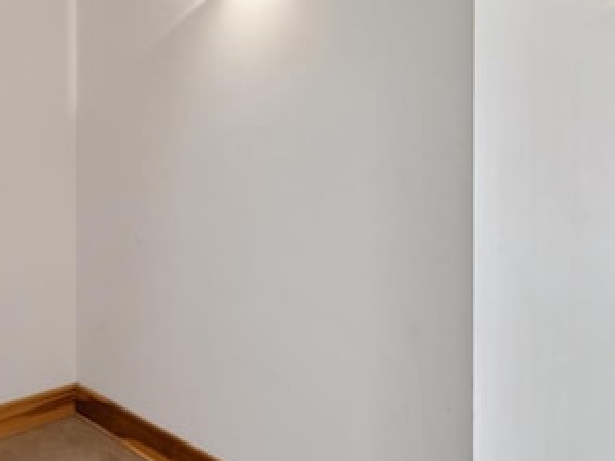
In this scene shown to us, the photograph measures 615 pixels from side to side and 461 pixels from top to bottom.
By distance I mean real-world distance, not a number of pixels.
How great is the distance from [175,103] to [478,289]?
1.57 metres

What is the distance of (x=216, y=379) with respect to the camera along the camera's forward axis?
8.23 ft

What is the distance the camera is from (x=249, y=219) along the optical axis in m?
2.28

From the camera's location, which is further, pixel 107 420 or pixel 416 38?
pixel 107 420

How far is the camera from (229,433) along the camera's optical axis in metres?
2.47

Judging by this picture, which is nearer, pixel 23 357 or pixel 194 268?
pixel 194 268

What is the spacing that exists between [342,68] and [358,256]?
0.58 meters

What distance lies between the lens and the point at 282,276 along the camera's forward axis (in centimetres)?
217

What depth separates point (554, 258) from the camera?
6.30 feet

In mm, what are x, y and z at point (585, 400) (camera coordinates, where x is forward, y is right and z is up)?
(2129, 953, -573)

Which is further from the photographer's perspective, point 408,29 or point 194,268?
point 194,268

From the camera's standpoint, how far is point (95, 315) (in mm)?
3230

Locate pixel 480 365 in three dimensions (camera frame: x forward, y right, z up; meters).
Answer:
(1.68, 0.47, -0.36)

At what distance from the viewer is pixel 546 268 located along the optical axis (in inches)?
74.5

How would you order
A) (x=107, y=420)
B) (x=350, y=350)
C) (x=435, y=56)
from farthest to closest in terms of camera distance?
(x=107, y=420)
(x=350, y=350)
(x=435, y=56)

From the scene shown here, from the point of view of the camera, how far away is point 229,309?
7.95ft

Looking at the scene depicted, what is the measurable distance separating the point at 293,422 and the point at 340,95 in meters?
1.12

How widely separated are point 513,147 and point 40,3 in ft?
8.34

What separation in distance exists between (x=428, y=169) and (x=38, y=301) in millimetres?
2339

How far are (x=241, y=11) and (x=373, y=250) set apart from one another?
106cm

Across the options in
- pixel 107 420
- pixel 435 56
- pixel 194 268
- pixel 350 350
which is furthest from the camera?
pixel 107 420

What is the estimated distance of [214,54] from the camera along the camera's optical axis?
239cm

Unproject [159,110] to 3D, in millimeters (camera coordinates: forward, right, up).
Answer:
(2717, -647, 537)
